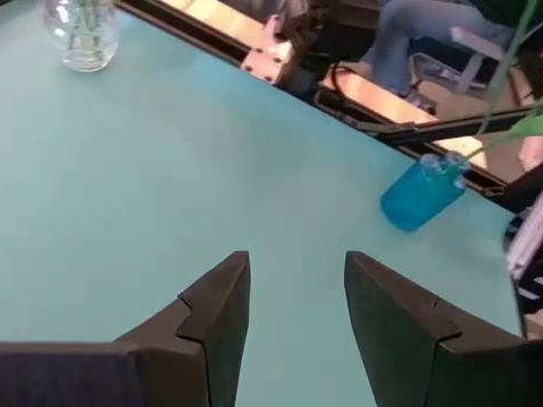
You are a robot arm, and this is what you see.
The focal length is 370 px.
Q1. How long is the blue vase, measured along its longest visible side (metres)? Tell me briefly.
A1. 0.112 meters, roughly.

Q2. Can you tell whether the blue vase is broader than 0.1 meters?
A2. no

